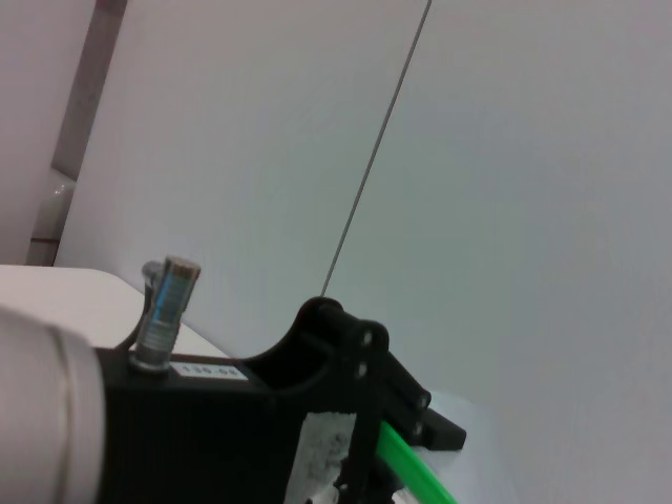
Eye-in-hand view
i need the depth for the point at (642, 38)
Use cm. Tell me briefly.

Looks like 42.0 cm.

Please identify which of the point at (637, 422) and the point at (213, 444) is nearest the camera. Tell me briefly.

The point at (213, 444), I think.

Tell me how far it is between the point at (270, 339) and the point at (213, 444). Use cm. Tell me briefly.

Around 47.4 cm.

